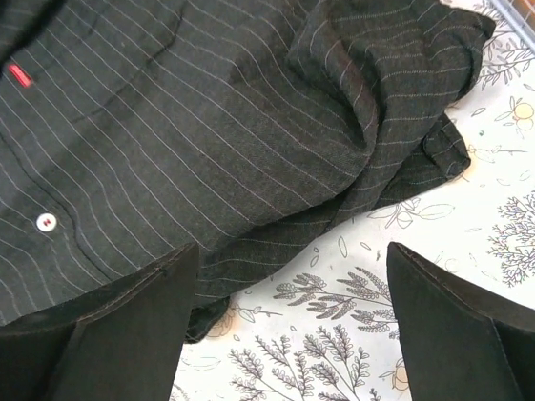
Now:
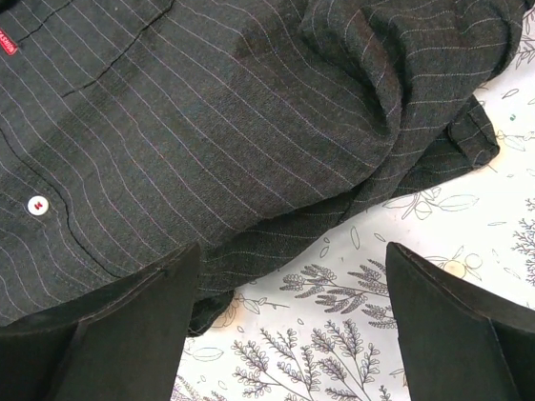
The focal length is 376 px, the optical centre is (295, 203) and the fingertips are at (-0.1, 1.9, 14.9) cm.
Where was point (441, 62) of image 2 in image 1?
[411, 84]
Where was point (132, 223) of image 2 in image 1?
[135, 233]
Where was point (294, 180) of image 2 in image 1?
[283, 190]
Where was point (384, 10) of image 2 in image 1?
[361, 41]
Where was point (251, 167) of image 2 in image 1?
[244, 179]
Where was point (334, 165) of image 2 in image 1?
[318, 175]
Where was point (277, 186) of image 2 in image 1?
[268, 195]
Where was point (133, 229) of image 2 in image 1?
[136, 239]
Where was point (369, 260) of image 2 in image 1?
[356, 267]
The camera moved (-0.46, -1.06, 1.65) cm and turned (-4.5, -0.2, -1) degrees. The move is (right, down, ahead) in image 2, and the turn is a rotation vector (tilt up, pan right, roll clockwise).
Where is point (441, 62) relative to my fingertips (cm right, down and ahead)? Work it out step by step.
Match in image 1: (411, 84)
Lens distortion: small
With the camera's turn undone = (411, 84) rotated by (4.5, 0.2, 1) degrees = (418, 53)
Shift in x = 418 - 441 = -23 px
Pixels from centre = 418 - 295 = 123 px
Depth = (focal length * move right - pixels from centre * move ahead) / shift = (376 * (-0.46) - 123 * 1.65) / (-23) = (-172.96 - 202.95) / (-23) = -375.91 / (-23) = 16.3 cm
Right of the camera = (x - centre x) * depth / focal length = (441 - 295) * 16.3 / 376 = 6.3 cm
Down from the camera = (y - centre y) * depth / focal length = (62 - 203) * 16.3 / 376 = -6.1 cm
From the fingertips = (right, down, depth) - fingertips = (6.3, -6.1, 16.3) - (-0.1, 1.9, 14.9) = (6.4, -8.0, 1.4) cm
Would closing now pinch that exact spot? no
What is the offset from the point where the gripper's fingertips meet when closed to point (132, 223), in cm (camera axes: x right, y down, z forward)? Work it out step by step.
Match in image 1: (135, 233)
Lens distortion: small
With the camera's turn undone = (135, 233) rotated by (4.5, 0.2, 1) degrees = (137, 201)
Shift in y = 201 - 223 = -22 px
Pixels from centre = 201 - 203 = -2 px
Depth = (focal length * move down - pixels from centre * move ahead) / shift = (376 * (-1.06) - (-2) * 1.65) / (-22) = (-398.56 - (-3.3)) / (-22) = -395.26 / (-22) = 18.0 cm
Right of the camera = (x - centre x) * depth / focal length = (132 - 295) * 18.0 / 376 = -7.8 cm
Down from the camera = (y - centre y) * depth / focal length = (223 - 203) * 18.0 / 376 = 1.0 cm
From the fingertips = (right, down, depth) - fingertips = (-7.8, 1.0, 18.0) - (-0.1, 1.9, 14.9) = (-7.7, -0.9, 3.1) cm
Would closing now pinch that exact spot? no
